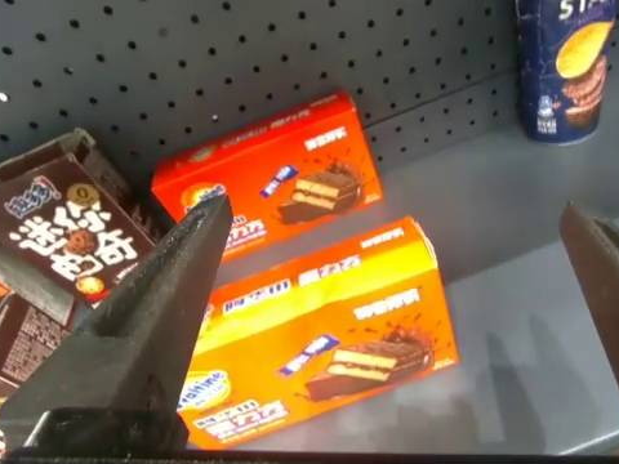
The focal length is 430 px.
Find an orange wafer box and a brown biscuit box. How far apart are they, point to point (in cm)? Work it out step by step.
Orange wafer box: pixel (326, 330), depth ~ 21.9 cm
Brown biscuit box: pixel (50, 204), depth ~ 31.0 cm
Gap across the image ~ 22.4 cm
Depth gap = 31.0 - 21.9 = 9.1 cm
Straight-line distance = sqrt(gap across the image**2 + depth gap**2) = sqrt(22.4**2 + 9.1**2) = 24.2 cm
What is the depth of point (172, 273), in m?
0.089
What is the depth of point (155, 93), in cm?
32.8
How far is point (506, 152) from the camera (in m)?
0.408
